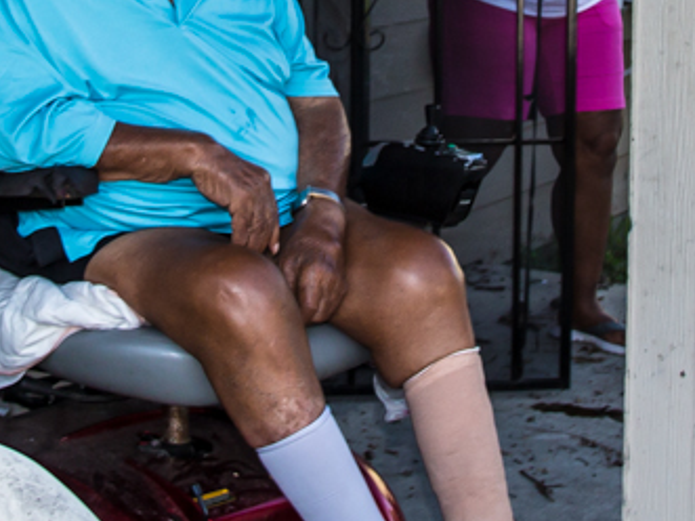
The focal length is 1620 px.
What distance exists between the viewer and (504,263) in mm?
4482

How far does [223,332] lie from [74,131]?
398 mm

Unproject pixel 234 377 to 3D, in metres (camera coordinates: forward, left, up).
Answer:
(2.07, 0.14, -0.15)

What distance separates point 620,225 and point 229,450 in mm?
2817

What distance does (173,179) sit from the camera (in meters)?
2.29

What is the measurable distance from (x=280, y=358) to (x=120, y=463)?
340 mm

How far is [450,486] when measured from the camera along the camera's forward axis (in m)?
2.16

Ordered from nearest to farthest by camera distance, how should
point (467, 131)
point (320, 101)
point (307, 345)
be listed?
point (307, 345) < point (320, 101) < point (467, 131)

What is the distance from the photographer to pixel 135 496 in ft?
7.13

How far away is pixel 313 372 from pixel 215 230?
1.10 ft

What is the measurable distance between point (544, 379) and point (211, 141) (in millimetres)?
1539

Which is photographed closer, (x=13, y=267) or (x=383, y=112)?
(x=13, y=267)

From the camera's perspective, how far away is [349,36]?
3.66 meters

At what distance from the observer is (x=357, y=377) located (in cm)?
361

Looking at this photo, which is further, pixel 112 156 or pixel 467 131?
pixel 467 131

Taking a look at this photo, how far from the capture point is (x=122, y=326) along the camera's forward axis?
86.2 inches

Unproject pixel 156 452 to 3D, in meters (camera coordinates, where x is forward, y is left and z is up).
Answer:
(2.29, 0.27, -0.27)

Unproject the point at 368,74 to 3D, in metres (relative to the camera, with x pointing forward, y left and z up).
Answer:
(3.81, -0.05, 0.44)

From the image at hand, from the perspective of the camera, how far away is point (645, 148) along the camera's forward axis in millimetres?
2076

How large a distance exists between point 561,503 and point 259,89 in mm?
1008

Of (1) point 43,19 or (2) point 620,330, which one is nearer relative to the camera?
(1) point 43,19

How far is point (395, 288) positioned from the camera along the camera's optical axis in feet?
7.22

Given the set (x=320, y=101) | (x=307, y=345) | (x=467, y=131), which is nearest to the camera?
(x=307, y=345)
